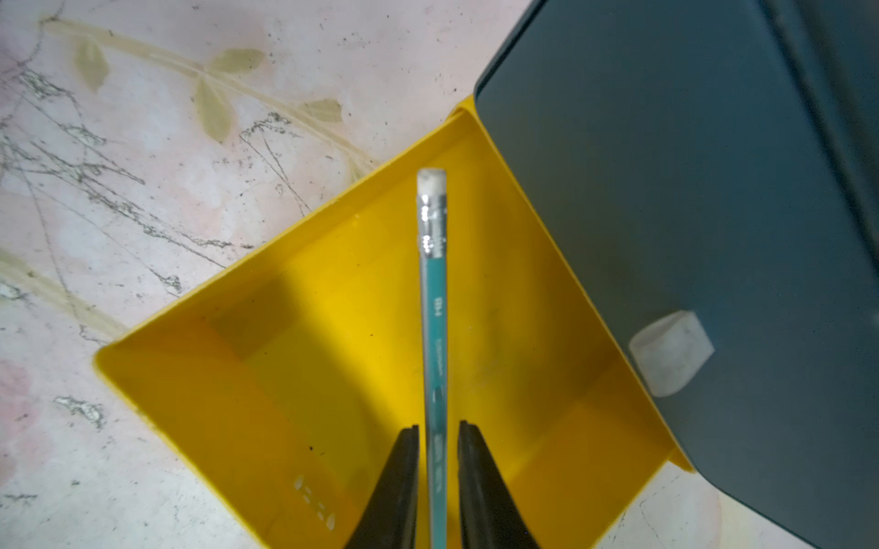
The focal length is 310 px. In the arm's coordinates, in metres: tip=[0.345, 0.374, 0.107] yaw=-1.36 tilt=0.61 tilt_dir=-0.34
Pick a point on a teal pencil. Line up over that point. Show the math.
Teal pencil: pixel (436, 309)
Spot straight below the gripper: (437, 443)
Offset right in the image ~ -0.007 m
Offset up in the image ~ 0.040 m
Image right, in the arm's axes = (cos(yaw), sin(yaw)) = (cos(-1.36), sin(-1.36)) = (0.209, -0.978)
Image up, in the arm's axes = (-sin(yaw), cos(yaw)) = (0.978, 0.209)
Move = offset right * image right + offset up * image up = -0.007 * (0.209, -0.978) + 0.040 * (0.978, 0.209) = (0.038, 0.015) m
New position = tip + move = (0.345, 0.374) + (0.038, 0.015) = (0.383, 0.389) m
Distance to move = sqrt(0.038**2 + 0.015**2) = 0.041 m
Lined up to begin with (within 0.02 m)? 0.041 >= 0.02, so no
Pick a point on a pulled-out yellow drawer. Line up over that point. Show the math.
Pulled-out yellow drawer: pixel (200, 380)
Spot straight below the gripper: (437, 443)
Offset right in the image ~ -0.079 m
Offset up in the image ~ 0.011 m
Image right, in the arm's axes = (cos(yaw), sin(yaw)) = (cos(-1.36), sin(-1.36)) = (0.209, -0.978)
Image up, in the arm's axes = (-sin(yaw), cos(yaw)) = (0.978, 0.209)
Move = offset right * image right + offset up * image up = -0.079 * (0.209, -0.978) + 0.011 * (0.978, 0.209) = (-0.006, 0.080) m
New position = tip + move = (0.345, 0.374) + (-0.006, 0.080) = (0.339, 0.454) m
Distance to move = sqrt((-0.006)**2 + 0.080**2) = 0.080 m
Lined up to begin with (within 0.02 m)? 0.080 >= 0.02, so no
